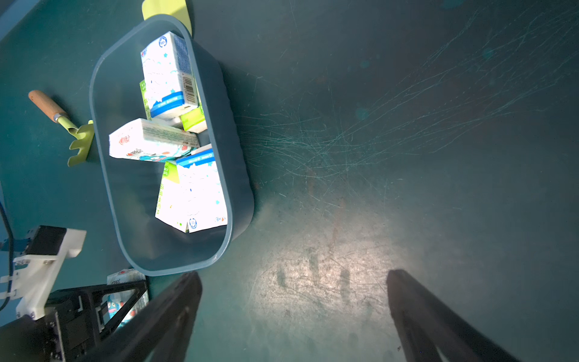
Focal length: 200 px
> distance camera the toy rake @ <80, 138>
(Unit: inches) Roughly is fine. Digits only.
13
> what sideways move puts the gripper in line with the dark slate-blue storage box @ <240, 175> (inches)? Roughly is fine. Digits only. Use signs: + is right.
-2
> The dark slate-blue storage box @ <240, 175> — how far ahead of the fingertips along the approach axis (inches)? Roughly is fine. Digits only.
5
